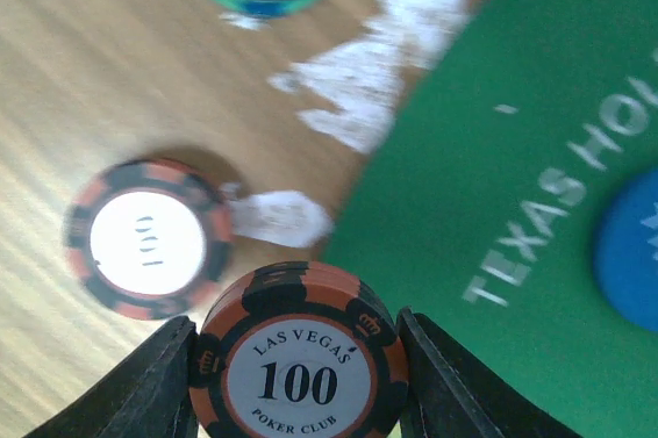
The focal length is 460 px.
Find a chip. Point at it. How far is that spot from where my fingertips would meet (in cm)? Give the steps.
Where the fingertips would meet: pixel (299, 340), depth ≈ 9.6 cm
Chip: pixel (149, 225), depth ≈ 10.8 cm
Ahead = object depth - fingertip depth = 10.8 - 9.6 = 1.2 cm
Right of the fingertips ≈ -3.6 cm
Down from the fingertips ≈ -2.3 cm
Distance = sqrt(ahead^2 + right^2 + down^2) = sqrt(1.2^2 + (-3.6)^2 + (-2.3)^2) = 4.4 cm
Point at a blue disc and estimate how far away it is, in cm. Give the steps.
Pixel: (633, 239)
Edge pixels: (630, 185), (630, 321)
Span in the image = 321 - 185 = 136 px
Actual span ≈ 3.8 cm
Depth = focal length * actual span / span in the image = 460 * 3.8 / 136 = 12.9 cm
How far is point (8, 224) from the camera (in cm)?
12.1
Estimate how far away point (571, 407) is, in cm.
13.2
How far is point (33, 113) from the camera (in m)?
0.12
